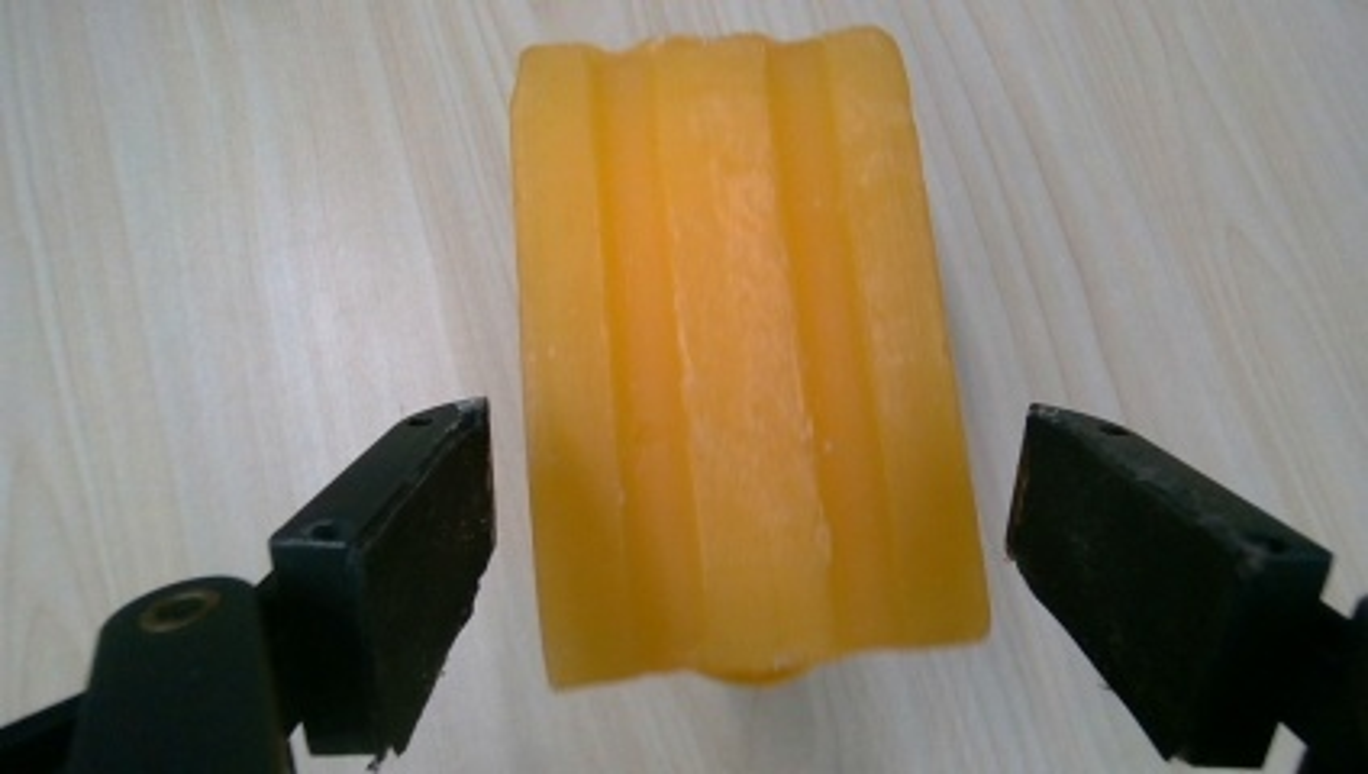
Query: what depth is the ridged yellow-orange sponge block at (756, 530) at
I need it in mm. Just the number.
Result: 109
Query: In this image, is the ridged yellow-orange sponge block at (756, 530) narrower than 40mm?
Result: No.
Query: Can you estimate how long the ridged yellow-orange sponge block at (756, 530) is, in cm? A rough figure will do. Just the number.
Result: 11
